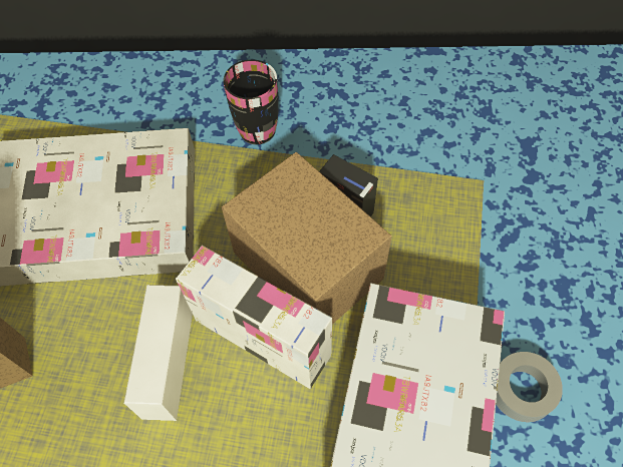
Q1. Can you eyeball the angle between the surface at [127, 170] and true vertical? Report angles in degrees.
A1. 90 degrees

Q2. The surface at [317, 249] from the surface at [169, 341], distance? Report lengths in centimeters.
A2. 14.1 centimetres

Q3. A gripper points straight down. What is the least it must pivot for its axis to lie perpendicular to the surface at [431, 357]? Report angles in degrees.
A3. 0 degrees

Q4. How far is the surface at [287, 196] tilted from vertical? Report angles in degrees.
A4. 90 degrees

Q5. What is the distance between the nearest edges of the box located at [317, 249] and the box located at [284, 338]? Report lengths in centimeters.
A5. 0.8 centimetres

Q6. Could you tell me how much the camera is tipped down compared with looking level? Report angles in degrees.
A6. 60 degrees

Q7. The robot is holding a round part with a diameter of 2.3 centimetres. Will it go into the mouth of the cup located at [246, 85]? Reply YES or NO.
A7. YES

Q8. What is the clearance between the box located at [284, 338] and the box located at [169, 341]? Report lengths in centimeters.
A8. 0.4 centimetres

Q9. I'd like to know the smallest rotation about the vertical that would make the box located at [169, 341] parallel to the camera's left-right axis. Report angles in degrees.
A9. 87 degrees

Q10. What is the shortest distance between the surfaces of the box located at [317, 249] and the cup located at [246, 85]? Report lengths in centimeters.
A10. 7.8 centimetres

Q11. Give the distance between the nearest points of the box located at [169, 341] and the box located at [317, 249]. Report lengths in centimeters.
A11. 6.6 centimetres

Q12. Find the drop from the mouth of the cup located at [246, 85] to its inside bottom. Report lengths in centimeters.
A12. 7.1 centimetres

